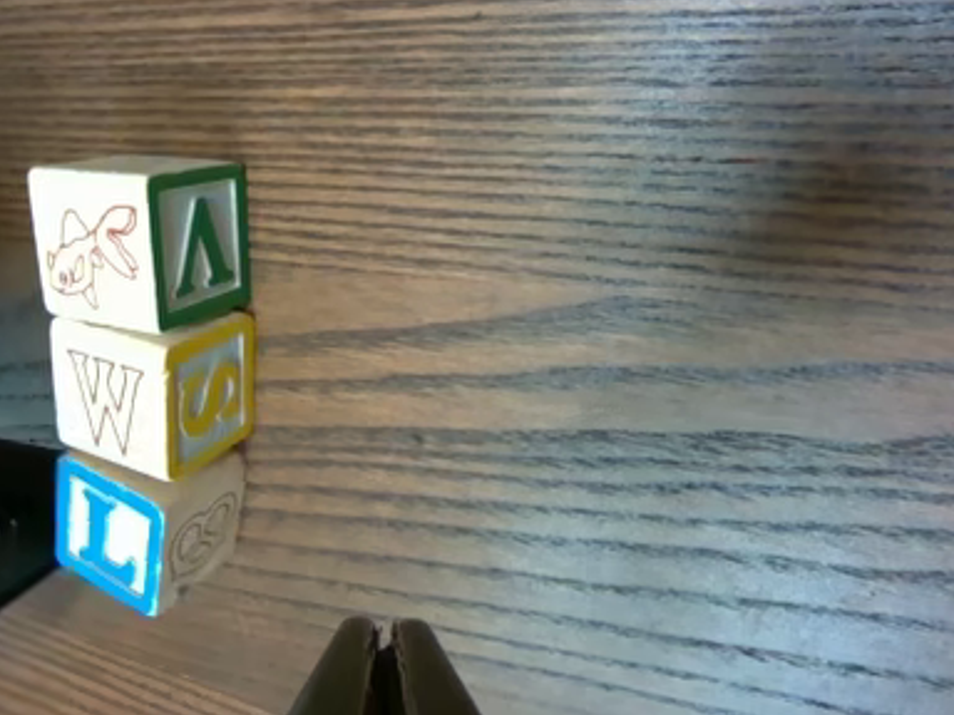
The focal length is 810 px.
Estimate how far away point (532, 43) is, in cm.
13.5
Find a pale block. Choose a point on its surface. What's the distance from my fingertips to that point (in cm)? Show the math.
Where the fingertips would meet: pixel (378, 664), depth ~ 9.5 cm
Pale block: pixel (142, 224), depth ~ 14.6 cm
Forward = object depth - fingertip depth = 14.6 - 9.5 = 5.1 cm
Right of the fingertips ~ -4.3 cm
Down from the fingertips ~ -6.1 cm
Total distance = sqrt(forward**2 + right**2 + down**2) = sqrt(5.1**2 + (-4.3)**2 + (-6.1)**2) = 9.0 cm
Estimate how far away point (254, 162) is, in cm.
16.7
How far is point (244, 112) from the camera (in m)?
0.17
